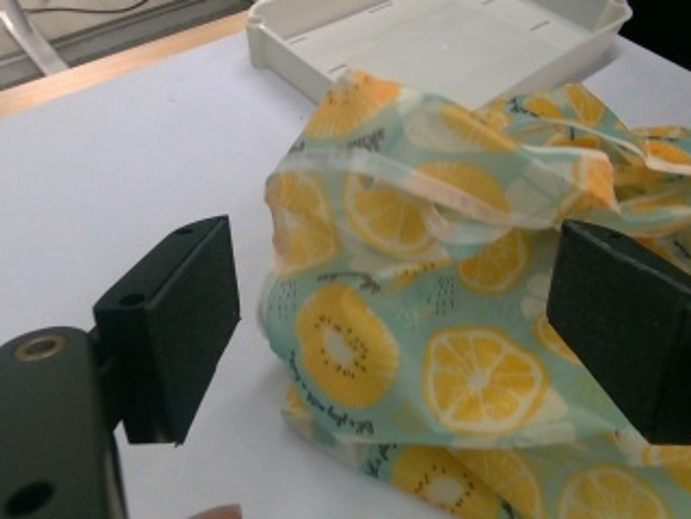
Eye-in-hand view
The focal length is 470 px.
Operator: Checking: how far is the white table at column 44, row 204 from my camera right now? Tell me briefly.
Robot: Estimated at 30.3cm.
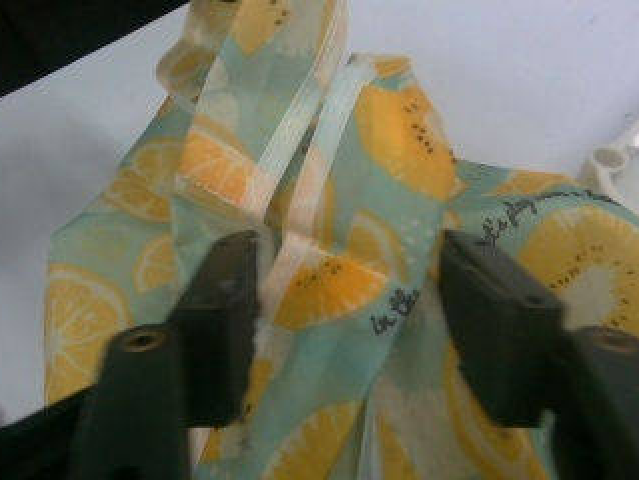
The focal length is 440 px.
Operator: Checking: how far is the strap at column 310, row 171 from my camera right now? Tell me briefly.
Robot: Estimated at 9.5cm.
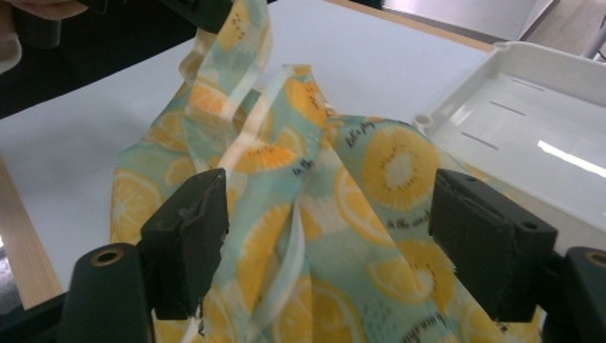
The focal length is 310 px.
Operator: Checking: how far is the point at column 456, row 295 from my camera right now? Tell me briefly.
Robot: Estimated at 16.3cm.
